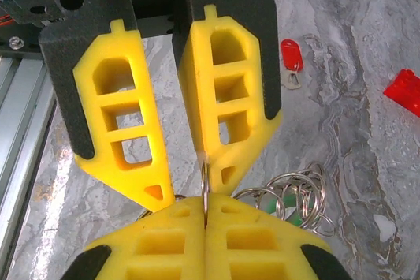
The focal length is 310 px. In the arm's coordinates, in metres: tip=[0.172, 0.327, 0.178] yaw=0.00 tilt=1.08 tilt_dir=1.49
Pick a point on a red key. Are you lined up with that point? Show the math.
Red key: pixel (290, 55)
Going straight down, the gripper lands at: (172, 274)
Gap right in the image ≈ 0.125 m
Gap up in the image ≈ 0.218 m
Image right, in the arm's axes = (cos(yaw), sin(yaw)) = (cos(0.00), sin(0.00)) = (1.000, 0.000)
Image up, in the arm's axes = (-sin(yaw), cos(yaw)) = (0.000, 1.000)
Move = gap right · image right + gap up · image up = 0.125 · (1.000, 0.000) + 0.218 · (0.000, 1.000) = (0.125, 0.218) m
New position = tip + move = (0.172, 0.327) + (0.125, 0.218) = (0.297, 0.545) m
Length of the move = √(0.125² + 0.218²) = 0.251 m
Lined up (within 0.02 m)? 0.251 ≥ 0.02, so no
